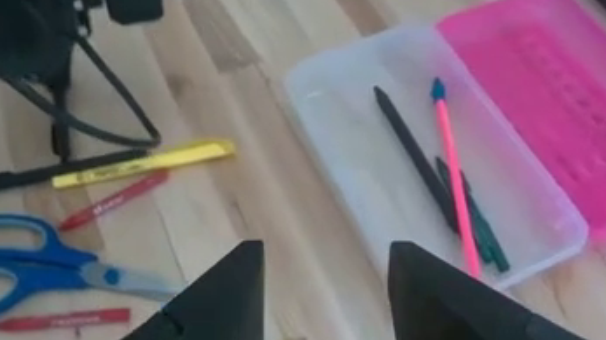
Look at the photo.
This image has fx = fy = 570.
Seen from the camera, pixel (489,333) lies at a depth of 71 mm.
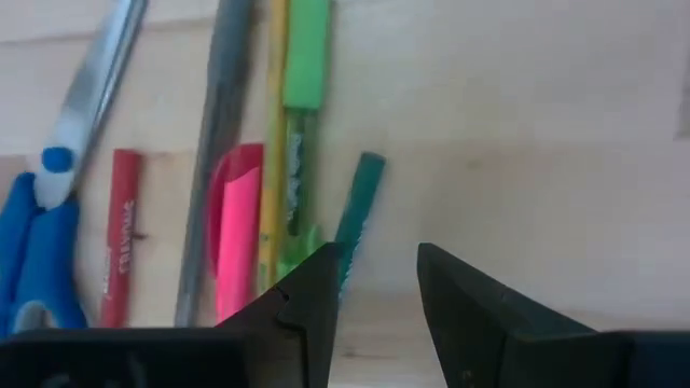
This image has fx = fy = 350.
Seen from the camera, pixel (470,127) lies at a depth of 106 mm.
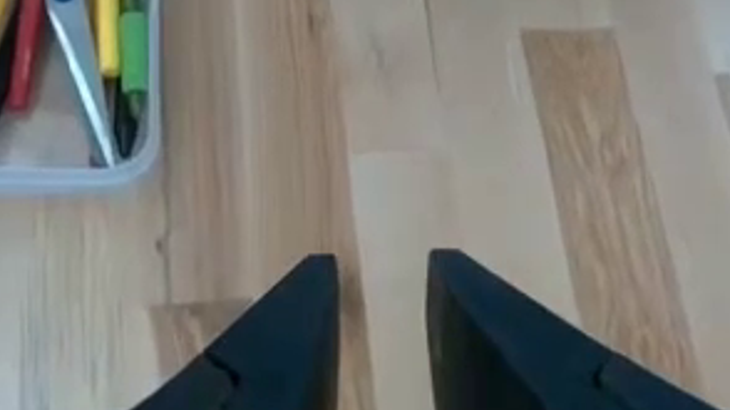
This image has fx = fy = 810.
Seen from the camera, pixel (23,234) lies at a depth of 306 mm.
